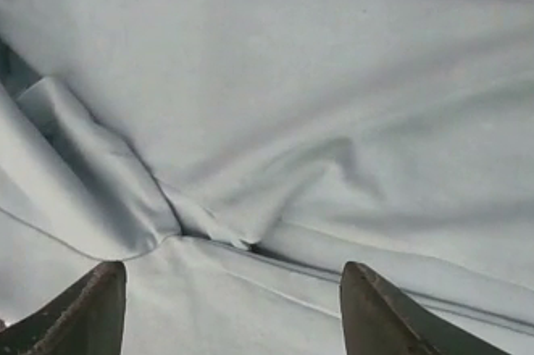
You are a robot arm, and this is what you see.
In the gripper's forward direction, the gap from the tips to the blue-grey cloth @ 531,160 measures 9.1 centimeters.
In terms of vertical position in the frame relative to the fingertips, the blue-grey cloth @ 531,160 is further up.
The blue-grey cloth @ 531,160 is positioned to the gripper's right.
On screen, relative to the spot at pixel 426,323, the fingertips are higher.
